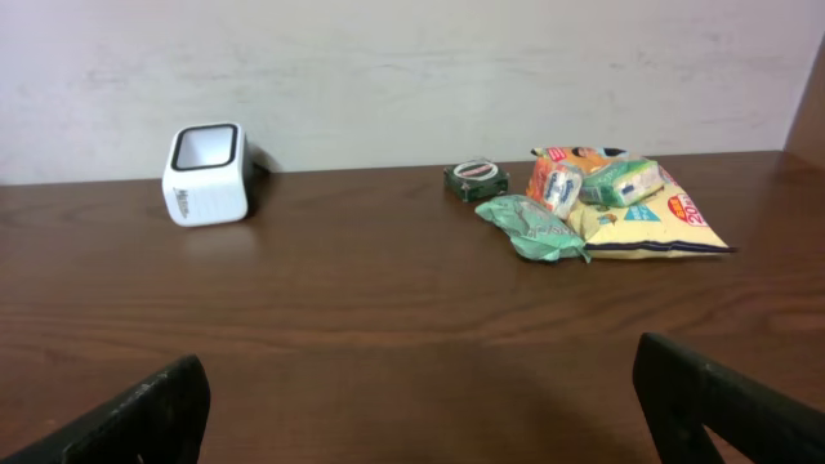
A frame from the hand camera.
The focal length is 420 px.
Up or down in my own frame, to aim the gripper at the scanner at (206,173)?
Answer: down
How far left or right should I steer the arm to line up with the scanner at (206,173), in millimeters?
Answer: left 224 millimeters
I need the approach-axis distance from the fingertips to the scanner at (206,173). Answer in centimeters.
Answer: about 36.7 centimeters
